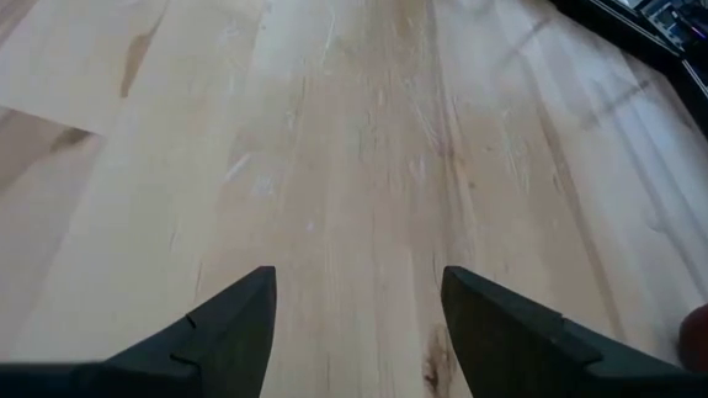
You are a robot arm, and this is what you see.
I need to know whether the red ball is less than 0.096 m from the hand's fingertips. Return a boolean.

false

